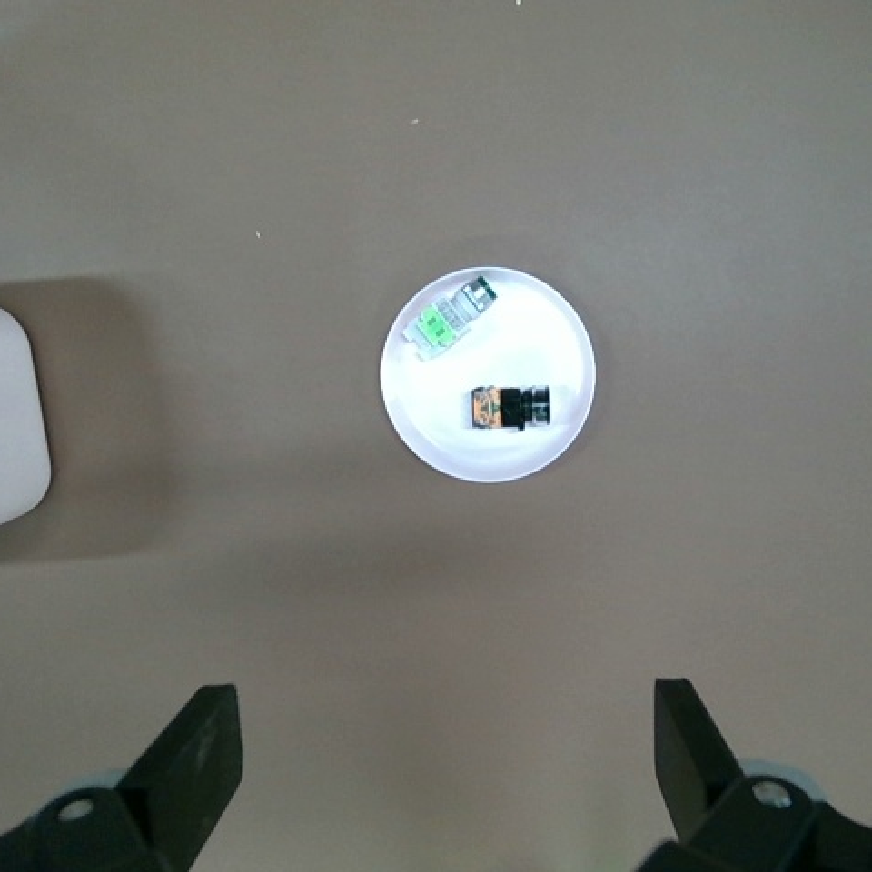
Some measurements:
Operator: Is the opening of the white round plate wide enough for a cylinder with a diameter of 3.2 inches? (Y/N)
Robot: Y
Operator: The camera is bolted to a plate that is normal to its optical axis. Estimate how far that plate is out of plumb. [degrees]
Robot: 79 deg
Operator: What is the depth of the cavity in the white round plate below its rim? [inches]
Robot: 0.5 inches
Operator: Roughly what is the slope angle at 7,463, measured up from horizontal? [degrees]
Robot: 79 deg
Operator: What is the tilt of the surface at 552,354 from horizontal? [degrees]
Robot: 2 deg
